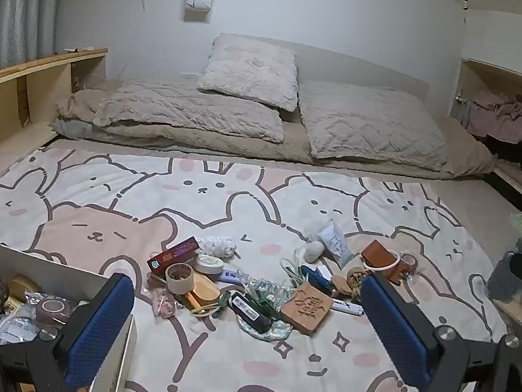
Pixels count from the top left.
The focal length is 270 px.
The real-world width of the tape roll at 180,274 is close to 4 centimetres.
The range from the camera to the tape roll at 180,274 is 42 centimetres.
